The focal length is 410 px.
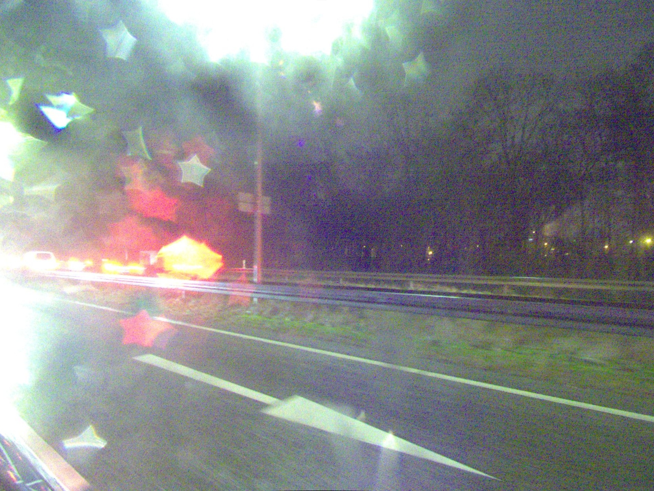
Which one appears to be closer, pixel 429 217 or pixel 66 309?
pixel 66 309

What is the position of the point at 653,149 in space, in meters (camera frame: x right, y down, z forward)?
(22.09, -6.34, 27.69)

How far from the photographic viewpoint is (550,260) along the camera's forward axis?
1783 cm

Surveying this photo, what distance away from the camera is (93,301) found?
12.3 m

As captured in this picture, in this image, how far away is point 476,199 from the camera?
2143 centimetres

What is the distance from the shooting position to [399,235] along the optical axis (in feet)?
84.6

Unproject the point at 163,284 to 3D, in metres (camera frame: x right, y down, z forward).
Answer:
(-4.75, 1.10, 11.86)

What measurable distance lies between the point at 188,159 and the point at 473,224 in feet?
112

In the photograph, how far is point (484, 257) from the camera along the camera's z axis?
19865 mm

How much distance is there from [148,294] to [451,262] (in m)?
14.5

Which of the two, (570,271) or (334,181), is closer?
(570,271)

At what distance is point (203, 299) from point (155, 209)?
102ft

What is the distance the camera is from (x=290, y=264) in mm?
29283

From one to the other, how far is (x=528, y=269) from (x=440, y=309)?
1462 centimetres

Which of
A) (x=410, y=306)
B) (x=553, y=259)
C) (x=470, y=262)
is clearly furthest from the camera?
(x=470, y=262)

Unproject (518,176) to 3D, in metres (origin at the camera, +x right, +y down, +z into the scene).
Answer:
(9.78, -3.41, 20.85)

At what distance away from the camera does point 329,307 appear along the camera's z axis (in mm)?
8514

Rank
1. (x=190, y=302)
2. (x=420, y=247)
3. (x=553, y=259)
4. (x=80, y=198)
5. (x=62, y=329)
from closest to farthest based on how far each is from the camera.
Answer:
1. (x=62, y=329)
2. (x=190, y=302)
3. (x=553, y=259)
4. (x=420, y=247)
5. (x=80, y=198)

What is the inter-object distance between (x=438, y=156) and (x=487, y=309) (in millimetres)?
18788

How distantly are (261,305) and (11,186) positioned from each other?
29.9 metres

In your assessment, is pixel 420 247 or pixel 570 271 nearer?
pixel 570 271

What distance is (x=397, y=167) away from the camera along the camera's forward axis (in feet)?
115

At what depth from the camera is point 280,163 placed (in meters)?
35.6
